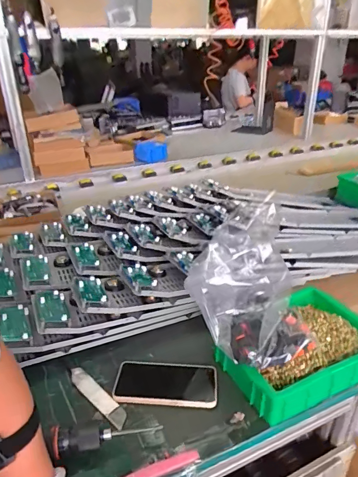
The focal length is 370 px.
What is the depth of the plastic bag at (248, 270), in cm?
53.5
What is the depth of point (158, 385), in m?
0.584
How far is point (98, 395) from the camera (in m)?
0.566
